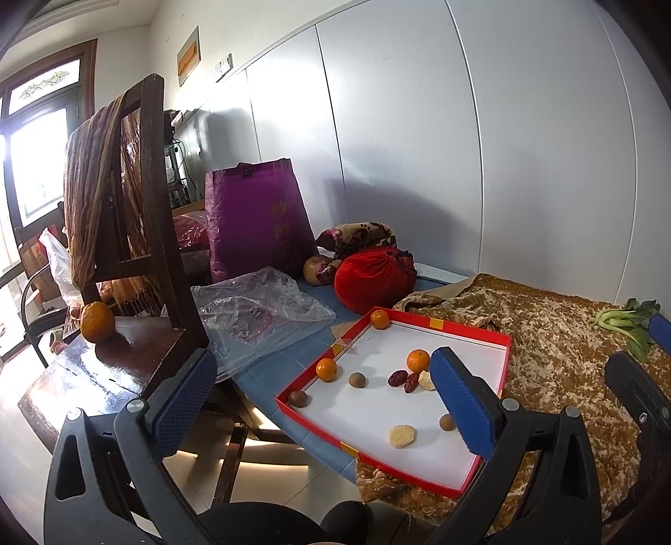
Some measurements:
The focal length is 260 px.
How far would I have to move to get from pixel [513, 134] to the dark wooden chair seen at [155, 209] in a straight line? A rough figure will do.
691 millimeters

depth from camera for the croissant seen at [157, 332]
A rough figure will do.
Not found

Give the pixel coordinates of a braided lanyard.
Not in frame

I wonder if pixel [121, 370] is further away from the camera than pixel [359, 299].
No

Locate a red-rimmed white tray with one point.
[473, 335]

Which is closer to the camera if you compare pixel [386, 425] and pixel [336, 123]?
Pixel [386, 425]

